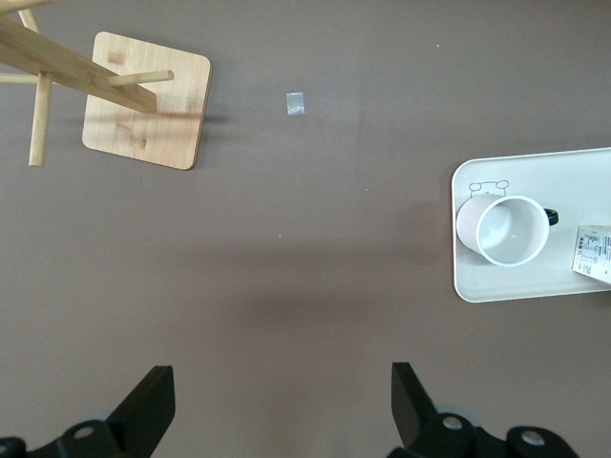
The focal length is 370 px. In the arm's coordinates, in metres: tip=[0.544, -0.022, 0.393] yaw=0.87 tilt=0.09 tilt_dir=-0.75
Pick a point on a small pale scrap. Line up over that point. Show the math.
Small pale scrap: at (296, 107)
Where the gripper would land: (302, 226)
Gap right in the image ≈ -0.006 m
Gap up in the image ≈ 0.173 m
Image right, in the arm's axes = (cos(yaw), sin(yaw)) = (cos(0.87), sin(0.87)) = (0.645, 0.764)
Image up, in the arm's axes = (-sin(yaw), cos(yaw)) = (-0.764, 0.645)
Move = gap right · image right + gap up · image up = -0.006 · (0.645, 0.764) + 0.173 · (-0.764, 0.645) = (-0.136, 0.107) m
Target = tip + move = (0.544, -0.022) + (-0.136, 0.107) = (0.408, 0.085) m
Length of the move = √((-0.136)² + 0.107²) = 0.173 m
Lined up before the move (within 0.02 m)? 0.173 ≥ 0.02, so no
